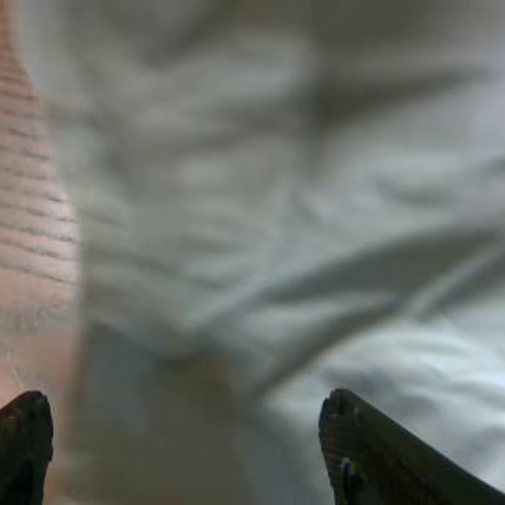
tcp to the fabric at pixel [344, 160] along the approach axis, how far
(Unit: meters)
Approximately 0.070 m.
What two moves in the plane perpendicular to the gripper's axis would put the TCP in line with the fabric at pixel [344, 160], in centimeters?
5.0 cm right; 3.6 cm up.
